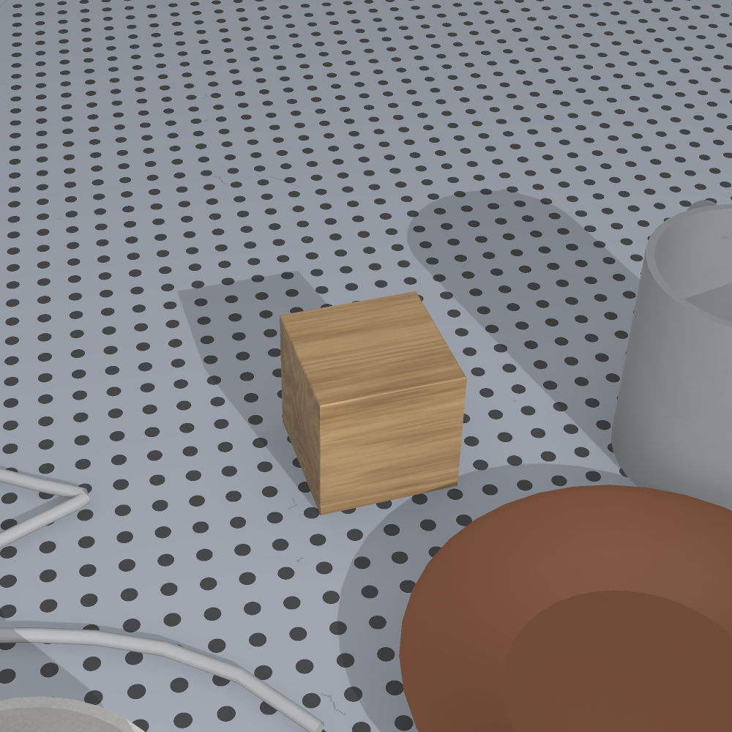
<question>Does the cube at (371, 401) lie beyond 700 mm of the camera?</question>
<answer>No.</answer>
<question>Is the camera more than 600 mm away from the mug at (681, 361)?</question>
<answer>No.</answer>
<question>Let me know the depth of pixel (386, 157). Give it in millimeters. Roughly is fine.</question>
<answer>The scene depth at pixel (386, 157) is 663 mm.</answer>
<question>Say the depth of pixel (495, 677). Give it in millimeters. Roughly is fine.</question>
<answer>Seen from the camera, pixel (495, 677) lies at a depth of 408 mm.</answer>
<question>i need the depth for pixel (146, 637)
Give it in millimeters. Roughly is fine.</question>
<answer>Pixel (146, 637) appears at a camera distance of 420 mm.</answer>
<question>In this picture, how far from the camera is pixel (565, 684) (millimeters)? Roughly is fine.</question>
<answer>The camera sees pixel (565, 684) at a depth of 409 mm.</answer>
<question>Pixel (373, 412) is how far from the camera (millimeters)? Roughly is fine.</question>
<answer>The depth of pixel (373, 412) is 444 mm.</answer>
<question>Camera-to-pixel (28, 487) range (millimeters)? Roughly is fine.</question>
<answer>In this image, the depth of pixel (28, 487) is roughly 473 mm.</answer>
